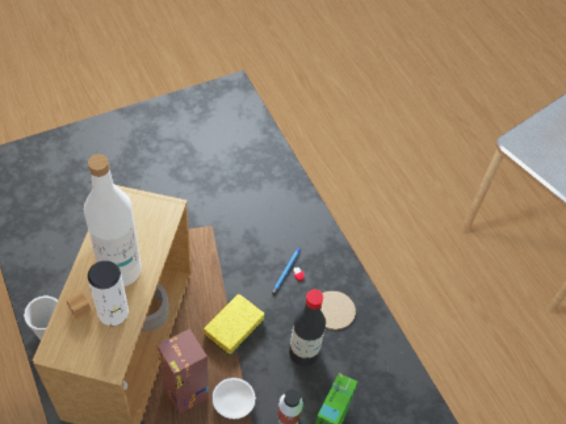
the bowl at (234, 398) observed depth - 1.52 m
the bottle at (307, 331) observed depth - 1.46 m
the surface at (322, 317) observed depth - 1.46 m
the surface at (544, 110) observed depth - 2.50 m
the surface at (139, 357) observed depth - 1.55 m
